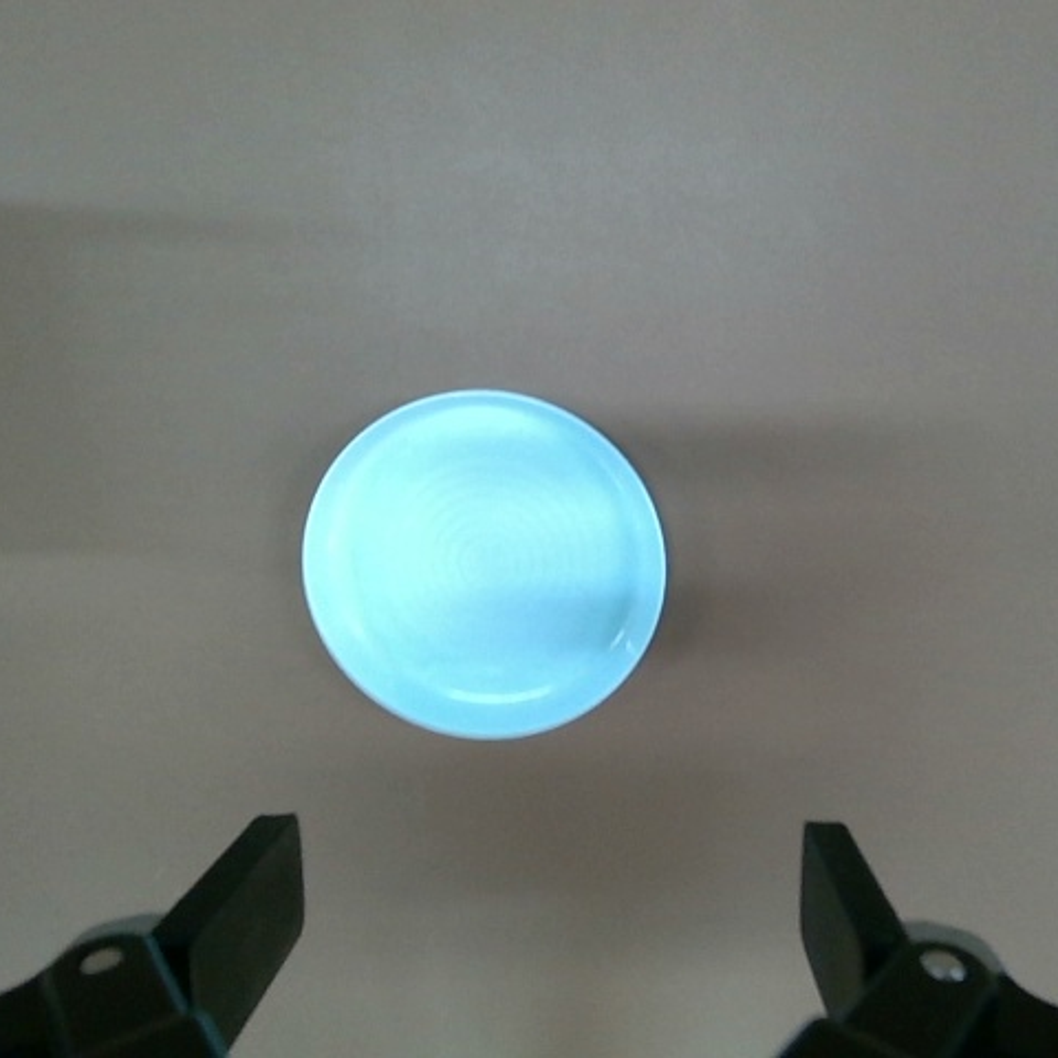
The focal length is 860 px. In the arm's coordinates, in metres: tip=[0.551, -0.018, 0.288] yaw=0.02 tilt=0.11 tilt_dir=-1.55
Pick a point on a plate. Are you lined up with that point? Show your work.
Plate: pixel (486, 541)
Spot straight below the gripper: (588, 522)
Gap right in the picture: about -0.054 m
Gap up in the picture: about -0.009 m
Picture right, in the arm's axes = (cos(yaw), sin(yaw)) = (cos(0.02), sin(0.02)) = (1.000, 0.020)
Picture up, in the arm's axes = (-sin(yaw), cos(yaw)) = (-0.020, 1.000)
Move = gap right * picture right + gap up * picture up = -0.054 * (1.000, 0.020) + (-0.009) * (-0.020, 1.000) = (-0.054, -0.010) m
Target = tip + move = (0.551, -0.018) + (-0.054, -0.010) = (0.497, -0.028) m
Length of the move = sqrt((-0.054)^2 + (-0.010)^2) = 0.055 m
Lined up (within 0.02 m)? 0.055 >= 0.02, so no
